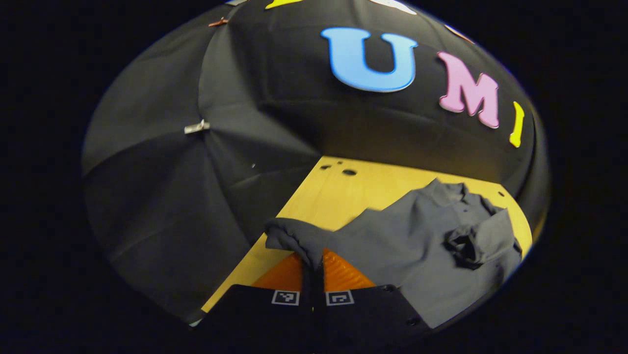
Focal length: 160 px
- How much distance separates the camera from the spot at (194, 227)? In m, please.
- 0.461 m
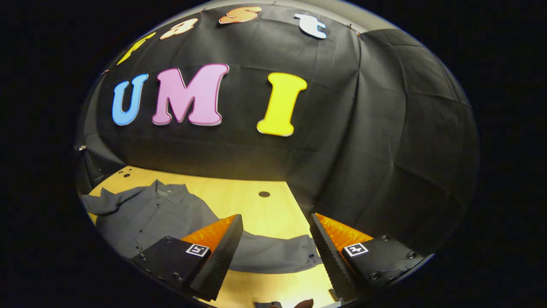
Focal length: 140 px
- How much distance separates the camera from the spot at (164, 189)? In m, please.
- 0.488 m
